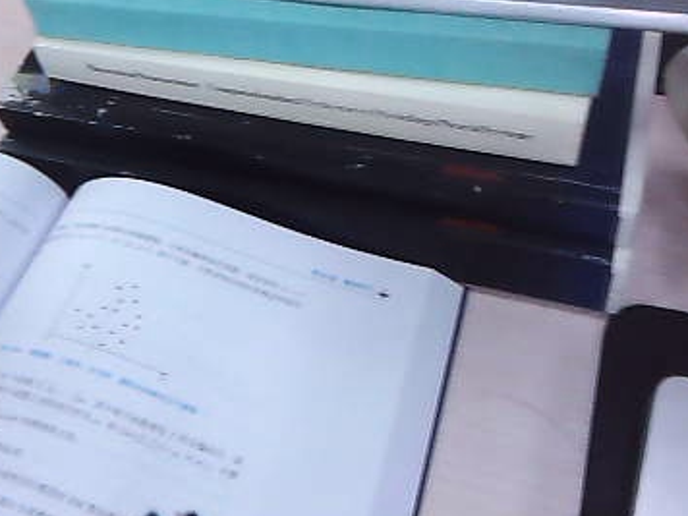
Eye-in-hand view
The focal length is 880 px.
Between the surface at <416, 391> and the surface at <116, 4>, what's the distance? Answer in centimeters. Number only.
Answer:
20.6
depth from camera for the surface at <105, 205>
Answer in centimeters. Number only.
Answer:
38.3
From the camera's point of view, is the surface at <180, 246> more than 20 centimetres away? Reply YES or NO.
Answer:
YES
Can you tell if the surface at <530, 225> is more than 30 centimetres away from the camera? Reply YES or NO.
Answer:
YES
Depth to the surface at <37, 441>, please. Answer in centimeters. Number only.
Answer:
32.0
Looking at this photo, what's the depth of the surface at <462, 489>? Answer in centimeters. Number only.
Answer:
33.0
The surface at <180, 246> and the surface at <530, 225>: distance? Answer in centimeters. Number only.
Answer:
14.5
